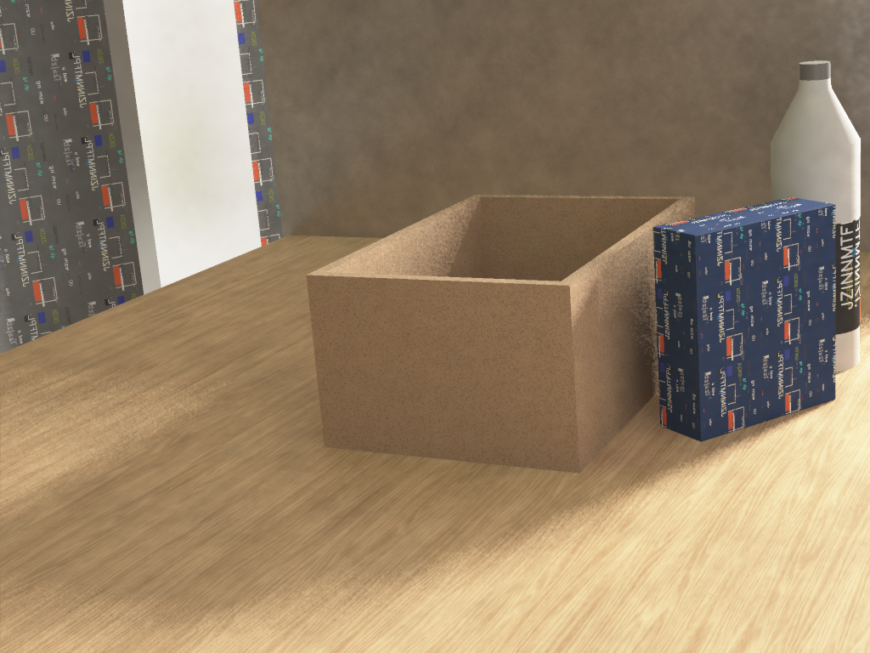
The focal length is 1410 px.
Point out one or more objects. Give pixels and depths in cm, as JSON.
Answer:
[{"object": "box", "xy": [745, 315], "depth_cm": 128.3}]

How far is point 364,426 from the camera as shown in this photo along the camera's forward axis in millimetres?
1323

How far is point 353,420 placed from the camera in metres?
1.327

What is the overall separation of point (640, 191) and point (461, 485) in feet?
3.030

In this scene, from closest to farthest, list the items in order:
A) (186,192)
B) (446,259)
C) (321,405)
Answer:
(321,405) < (446,259) < (186,192)

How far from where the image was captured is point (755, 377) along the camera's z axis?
130.5 centimetres

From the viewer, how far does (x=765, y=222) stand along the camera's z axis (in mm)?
1274

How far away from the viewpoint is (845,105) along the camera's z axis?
74.09 inches

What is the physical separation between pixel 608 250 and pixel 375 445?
0.284 meters

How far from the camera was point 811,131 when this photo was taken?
1.388 m

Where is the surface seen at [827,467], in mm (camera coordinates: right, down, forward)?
(335, 120, 1206)

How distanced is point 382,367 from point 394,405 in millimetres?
38

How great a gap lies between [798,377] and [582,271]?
0.255m

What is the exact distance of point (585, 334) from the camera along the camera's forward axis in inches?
48.51

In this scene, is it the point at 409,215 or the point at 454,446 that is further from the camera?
the point at 409,215

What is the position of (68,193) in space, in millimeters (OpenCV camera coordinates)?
(-1087, -394, 4178)

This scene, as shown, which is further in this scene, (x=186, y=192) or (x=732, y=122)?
(x=186, y=192)

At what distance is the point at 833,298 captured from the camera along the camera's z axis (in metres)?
1.338
